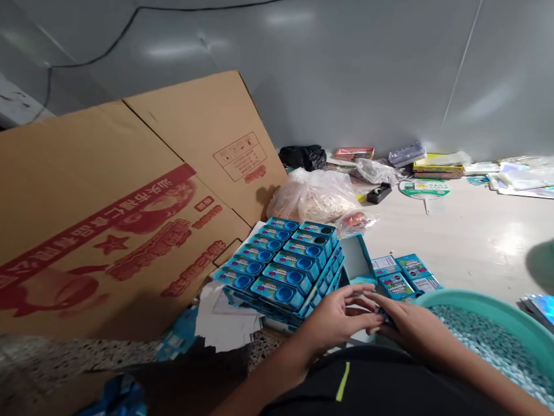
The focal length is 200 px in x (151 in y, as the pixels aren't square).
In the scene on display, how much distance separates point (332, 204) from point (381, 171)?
0.38m

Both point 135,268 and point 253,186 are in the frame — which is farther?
point 253,186

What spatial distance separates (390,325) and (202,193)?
26.96 inches

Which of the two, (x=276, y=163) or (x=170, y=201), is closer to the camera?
(x=170, y=201)

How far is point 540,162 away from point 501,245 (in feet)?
1.99

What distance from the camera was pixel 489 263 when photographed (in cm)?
56.4

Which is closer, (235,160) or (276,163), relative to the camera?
(235,160)

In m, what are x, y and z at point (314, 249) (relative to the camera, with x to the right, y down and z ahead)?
(0.079, 0.110, 0.410)

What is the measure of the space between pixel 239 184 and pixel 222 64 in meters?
1.00

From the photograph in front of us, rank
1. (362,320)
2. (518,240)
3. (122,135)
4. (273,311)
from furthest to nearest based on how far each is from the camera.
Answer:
(518,240)
(122,135)
(273,311)
(362,320)

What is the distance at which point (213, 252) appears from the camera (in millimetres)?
857

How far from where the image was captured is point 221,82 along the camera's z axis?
0.65m

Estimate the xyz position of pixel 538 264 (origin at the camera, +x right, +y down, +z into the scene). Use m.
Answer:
(0.840, 0.244, 0.515)

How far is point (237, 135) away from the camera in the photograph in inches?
30.49

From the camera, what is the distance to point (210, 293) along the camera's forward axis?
82.6cm

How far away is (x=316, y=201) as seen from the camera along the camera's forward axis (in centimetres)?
86.7

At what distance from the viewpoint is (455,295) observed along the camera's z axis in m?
0.45

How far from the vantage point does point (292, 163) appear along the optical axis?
121.6 cm

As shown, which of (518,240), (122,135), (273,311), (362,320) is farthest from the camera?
(518,240)

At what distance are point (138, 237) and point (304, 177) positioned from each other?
585 millimetres

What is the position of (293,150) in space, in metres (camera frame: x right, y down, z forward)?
(0.111, -0.478, 1.264)

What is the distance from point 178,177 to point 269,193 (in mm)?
418

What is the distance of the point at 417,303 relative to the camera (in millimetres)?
484
